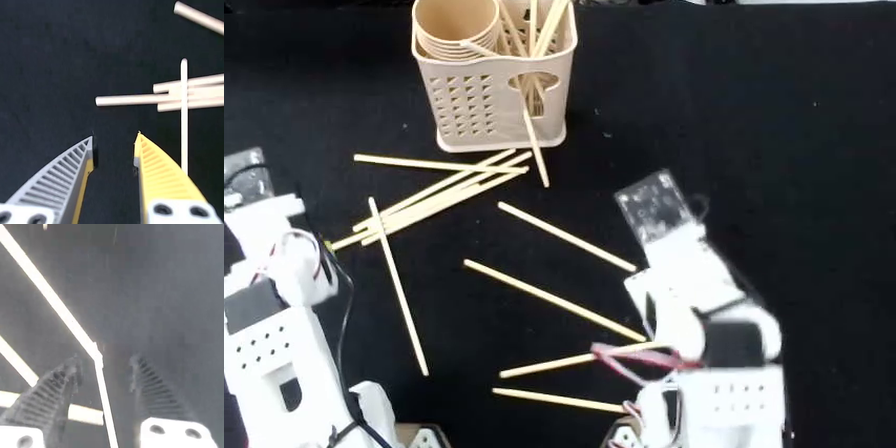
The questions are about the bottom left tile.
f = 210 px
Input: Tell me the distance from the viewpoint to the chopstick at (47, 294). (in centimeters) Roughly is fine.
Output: I'd estimate 21 cm.
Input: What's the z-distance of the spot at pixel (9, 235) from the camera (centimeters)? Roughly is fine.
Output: Maybe 20 cm.
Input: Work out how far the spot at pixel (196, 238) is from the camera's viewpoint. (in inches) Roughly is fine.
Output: Depth: 10 in.
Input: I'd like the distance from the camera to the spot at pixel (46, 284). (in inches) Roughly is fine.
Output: Roughly 8 in from the viewpoint.
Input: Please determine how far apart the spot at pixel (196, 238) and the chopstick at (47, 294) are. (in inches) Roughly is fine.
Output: Looks like 7 in.
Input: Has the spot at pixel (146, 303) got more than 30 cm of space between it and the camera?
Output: Nope
